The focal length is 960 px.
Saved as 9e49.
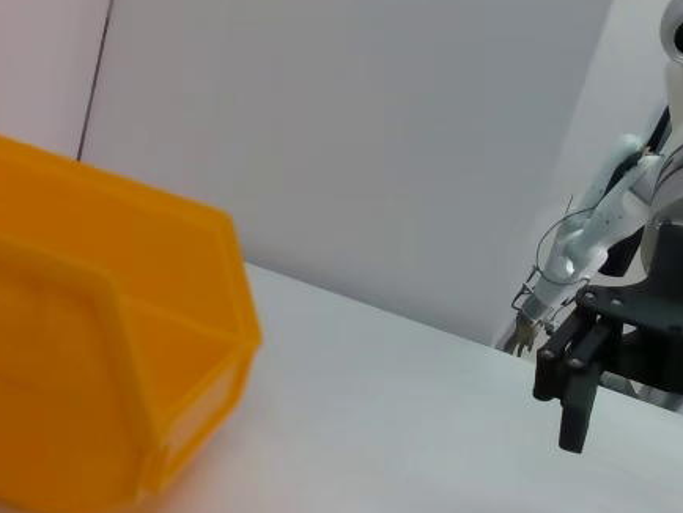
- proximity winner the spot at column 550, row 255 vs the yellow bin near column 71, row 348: yellow bin near column 71, row 348
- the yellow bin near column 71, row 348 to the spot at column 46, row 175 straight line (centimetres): 15.5
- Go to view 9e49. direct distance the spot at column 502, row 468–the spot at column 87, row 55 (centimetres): 48.9
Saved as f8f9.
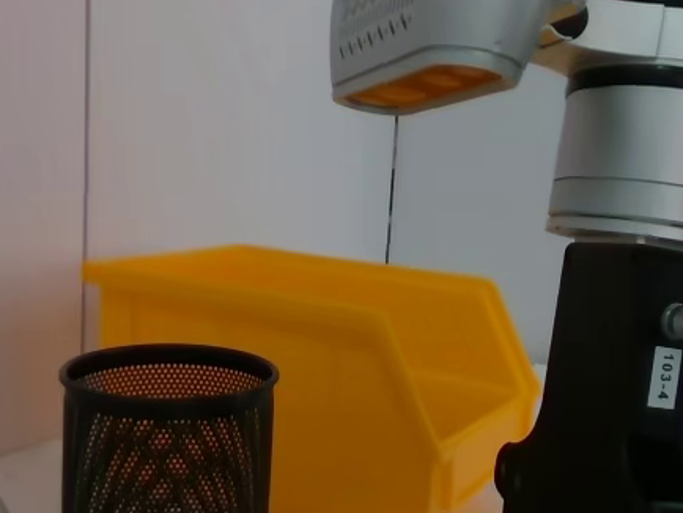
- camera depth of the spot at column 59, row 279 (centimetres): 58.4
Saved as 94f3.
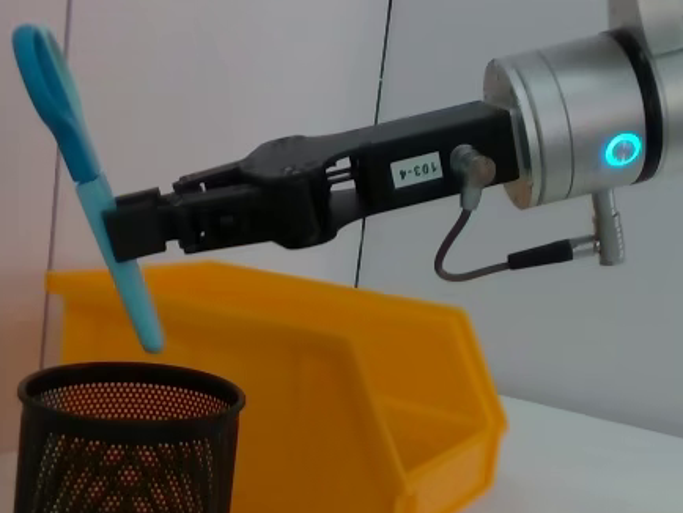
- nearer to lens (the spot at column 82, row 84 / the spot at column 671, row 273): spot at column 82, row 84
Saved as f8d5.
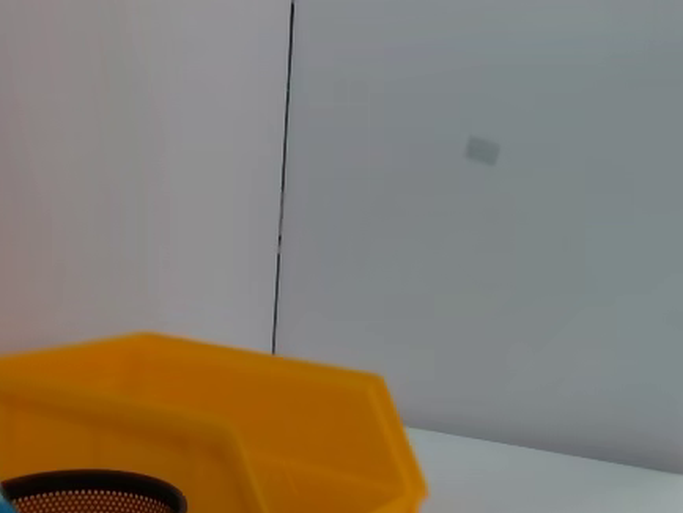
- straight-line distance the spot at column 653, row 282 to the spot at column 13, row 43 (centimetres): 54.0
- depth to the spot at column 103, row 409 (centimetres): 47.3
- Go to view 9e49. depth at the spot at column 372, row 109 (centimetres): 80.5
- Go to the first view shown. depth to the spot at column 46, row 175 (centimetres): 50.7
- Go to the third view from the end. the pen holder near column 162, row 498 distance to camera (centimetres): 34.4
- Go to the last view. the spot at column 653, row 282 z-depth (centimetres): 82.0
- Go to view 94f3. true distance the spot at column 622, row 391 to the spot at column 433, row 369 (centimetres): 35.4
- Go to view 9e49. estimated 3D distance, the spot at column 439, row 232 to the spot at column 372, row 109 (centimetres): 11.9
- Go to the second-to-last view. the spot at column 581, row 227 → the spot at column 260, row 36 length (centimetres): 32.5
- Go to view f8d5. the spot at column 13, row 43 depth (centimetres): 59.3
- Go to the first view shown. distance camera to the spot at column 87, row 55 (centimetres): 81.9
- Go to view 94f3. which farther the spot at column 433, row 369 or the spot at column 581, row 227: spot at column 581, row 227
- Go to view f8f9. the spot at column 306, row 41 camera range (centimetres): 77.5
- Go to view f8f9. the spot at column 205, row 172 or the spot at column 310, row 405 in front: spot at column 310, row 405
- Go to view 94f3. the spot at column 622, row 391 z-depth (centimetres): 83.1
